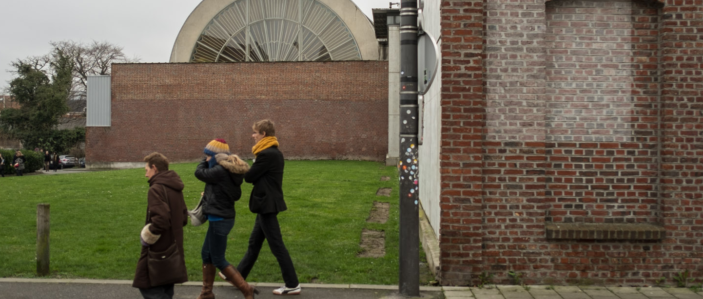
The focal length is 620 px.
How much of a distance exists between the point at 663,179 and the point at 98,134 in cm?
3996

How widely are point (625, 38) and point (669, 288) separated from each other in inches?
109

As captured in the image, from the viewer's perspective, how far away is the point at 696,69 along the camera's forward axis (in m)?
6.56

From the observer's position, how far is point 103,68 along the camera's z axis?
59.6 meters

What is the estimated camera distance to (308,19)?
42360mm

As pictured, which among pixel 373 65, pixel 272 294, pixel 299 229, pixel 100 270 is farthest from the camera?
pixel 373 65

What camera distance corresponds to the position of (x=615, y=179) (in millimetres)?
6710

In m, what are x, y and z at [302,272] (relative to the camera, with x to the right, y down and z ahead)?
(-0.60, 1.50, 7.46)

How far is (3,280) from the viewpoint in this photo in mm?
6737

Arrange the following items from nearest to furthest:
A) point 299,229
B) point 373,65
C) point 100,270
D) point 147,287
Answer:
1. point 147,287
2. point 100,270
3. point 299,229
4. point 373,65

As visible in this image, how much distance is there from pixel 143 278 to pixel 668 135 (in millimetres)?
5492

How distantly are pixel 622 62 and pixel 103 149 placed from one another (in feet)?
130

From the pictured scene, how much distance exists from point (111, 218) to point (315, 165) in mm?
18109

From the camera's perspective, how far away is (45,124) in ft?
168

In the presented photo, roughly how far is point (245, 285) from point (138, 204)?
9.45 metres

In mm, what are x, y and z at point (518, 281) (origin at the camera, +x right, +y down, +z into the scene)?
(1802, 1419, 6555)

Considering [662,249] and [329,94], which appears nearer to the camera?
[662,249]

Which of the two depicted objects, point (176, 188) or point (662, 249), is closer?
point (176, 188)

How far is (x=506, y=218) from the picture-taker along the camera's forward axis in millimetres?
6557

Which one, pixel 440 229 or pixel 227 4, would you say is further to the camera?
pixel 227 4

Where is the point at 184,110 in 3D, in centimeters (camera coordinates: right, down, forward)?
(-1059, -245, 3934)

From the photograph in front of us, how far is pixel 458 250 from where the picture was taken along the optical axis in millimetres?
6465

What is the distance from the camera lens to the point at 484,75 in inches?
260
